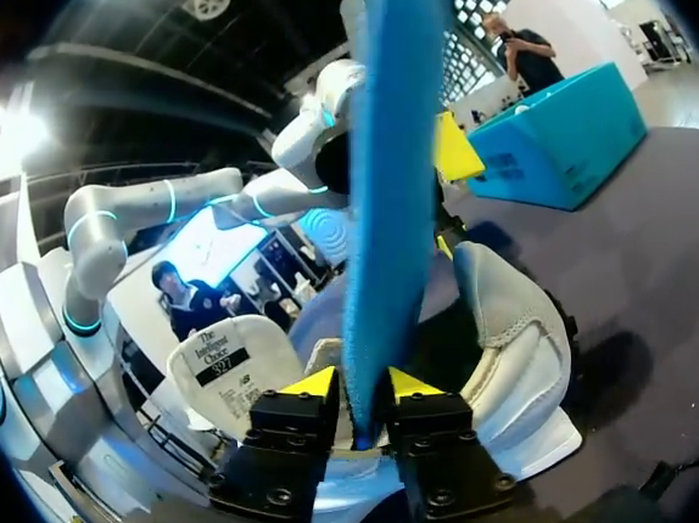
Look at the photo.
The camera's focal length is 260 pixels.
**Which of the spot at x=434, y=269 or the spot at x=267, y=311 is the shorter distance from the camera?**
The nearer one is the spot at x=434, y=269.

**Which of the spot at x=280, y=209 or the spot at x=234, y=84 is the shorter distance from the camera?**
The nearer one is the spot at x=280, y=209.

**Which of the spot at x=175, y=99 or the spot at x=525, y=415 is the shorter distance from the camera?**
The nearer one is the spot at x=525, y=415.

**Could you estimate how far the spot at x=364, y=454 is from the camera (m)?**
The camera is 0.091 m from the spot at x=364, y=454.

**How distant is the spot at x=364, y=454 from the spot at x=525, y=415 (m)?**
roughly 0.074 m

